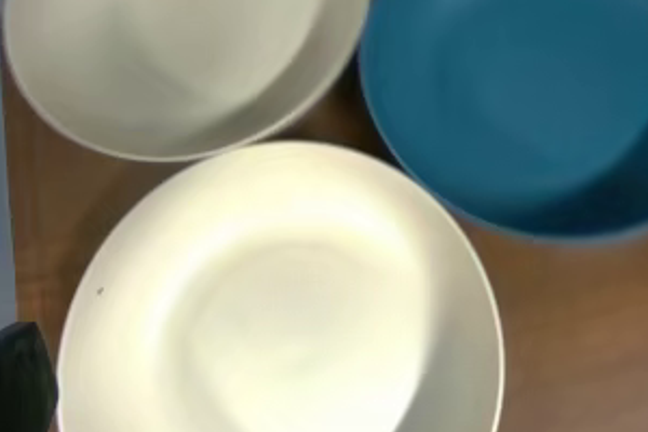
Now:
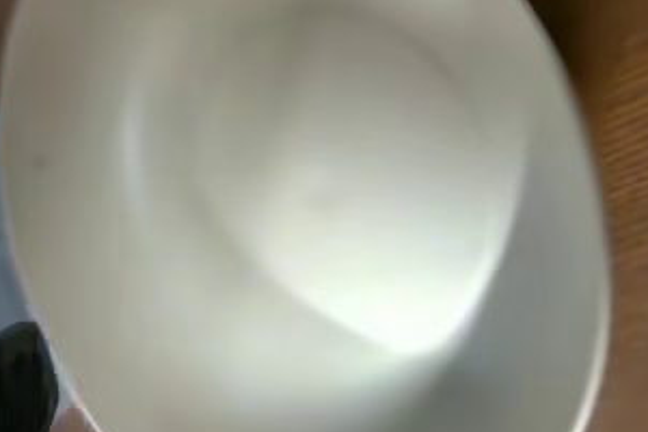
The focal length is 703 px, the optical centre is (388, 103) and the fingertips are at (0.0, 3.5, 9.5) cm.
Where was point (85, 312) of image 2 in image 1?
[90, 408]
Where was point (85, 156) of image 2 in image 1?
[133, 296]
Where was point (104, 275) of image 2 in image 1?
[109, 385]
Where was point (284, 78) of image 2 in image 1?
[285, 286]
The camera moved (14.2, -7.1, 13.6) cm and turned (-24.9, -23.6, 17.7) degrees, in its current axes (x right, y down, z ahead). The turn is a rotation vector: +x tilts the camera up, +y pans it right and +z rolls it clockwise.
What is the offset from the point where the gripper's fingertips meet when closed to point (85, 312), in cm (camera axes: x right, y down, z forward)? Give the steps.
In image 1: (90, 408)
Lens distortion: small
Without the rotation = (90, 408) rotated by (24.9, 23.6, -17.7) degrees = (454, 100)
Disparity in x = 454 - 85 = 369 px
Pixels from centre = 454 - 388 = 66 px
Depth = (focal length × move right - pixels from centre × move ahead) / disparity = (703 × 14.2 - 66 × 13.6) / 369 = (9982.6 - 897.6) / 369 = 9085 / 369 = 24.6 cm
Right of the camera = (x - centre x) × depth / focal length = (85 - 388) × 24.6 / 703 = -10.6 cm
Down from the camera = (y - centre y) × depth / focal length = (312 - 103) × 24.6 / 703 = 7.3 cm
From the fingertips = (right, down, depth) - fingertips = (-10.6, 7.3, 24.6) - (0.0, 3.5, 9.5) = (-10.6, 3.8, 15.1) cm
If I closed now, would that point be between the fingertips? no
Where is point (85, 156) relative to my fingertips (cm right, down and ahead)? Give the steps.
In image 1: (133, 296)
Lens distortion: small
Without the rotation = (133, 296) rotated by (24.9, 23.6, -17.7) degrees = (455, 3)
Disparity in x = 455 - 85 = 370 px
Pixels from centre = 455 - 388 = 67 px
Depth = (focal length × move right - pixels from centre × move ahead) / disparity = (703 × 14.2 - 67 × 13.6) / 370 = (9982.6 - 911.2) / 370 = 9071.4 / 370 = 24.5 cm
Right of the camera = (x - centre x) × depth / focal length = (85 - 388) × 24.5 / 703 = -10.6 cm
Down from the camera = (y - centre y) × depth / focal length = (156 - 103) × 24.5 / 703 = 1.8 cm
From the fingertips = (right, down, depth) - fingertips = (-10.6, 1.8, 24.5) - (0.0, 3.5, 9.5) = (-10.6, -1.7, 15.0) cm
If I closed now, would that point be between the fingertips? no
